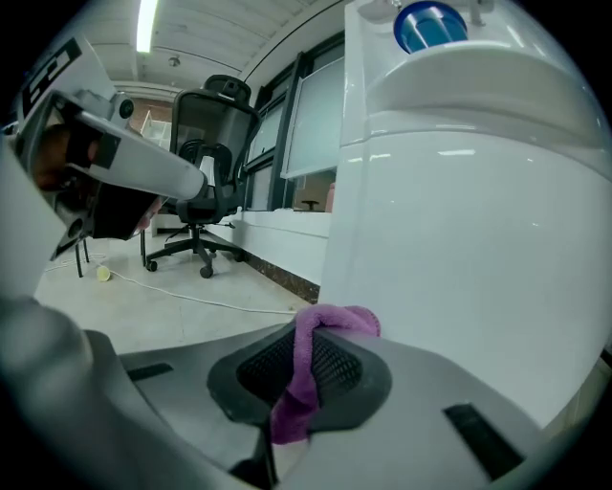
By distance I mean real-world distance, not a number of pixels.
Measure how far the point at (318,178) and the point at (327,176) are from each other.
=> Just about 8.2 centimeters.
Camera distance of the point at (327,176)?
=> Close to 104.1 centimeters.
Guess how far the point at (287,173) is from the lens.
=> 120.5 centimeters.
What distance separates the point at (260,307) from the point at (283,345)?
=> Straight line: 48.4 centimeters.
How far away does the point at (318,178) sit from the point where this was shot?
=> It's 109.3 centimeters away.
